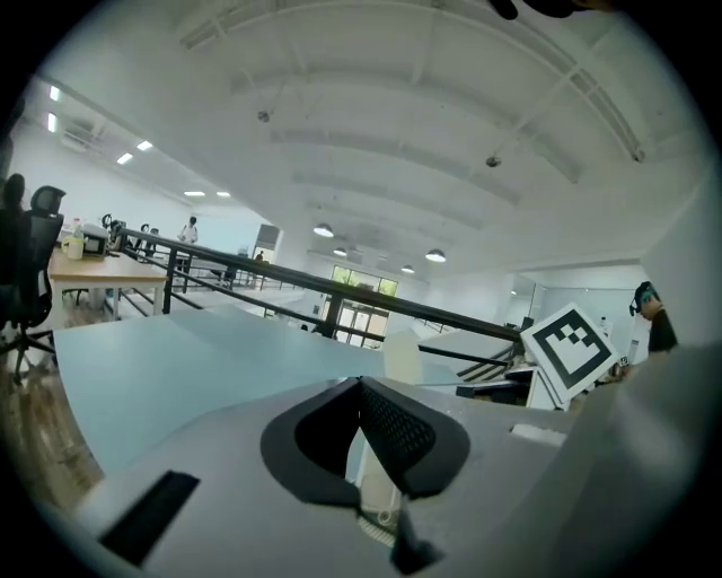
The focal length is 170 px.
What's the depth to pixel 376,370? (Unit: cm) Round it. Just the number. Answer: 62
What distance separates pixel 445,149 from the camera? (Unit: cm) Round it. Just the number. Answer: 234
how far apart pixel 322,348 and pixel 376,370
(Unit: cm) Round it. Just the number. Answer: 25
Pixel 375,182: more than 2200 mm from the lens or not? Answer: Yes.
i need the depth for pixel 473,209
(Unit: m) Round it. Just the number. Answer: 3.45
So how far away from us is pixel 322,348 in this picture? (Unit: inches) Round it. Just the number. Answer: 28
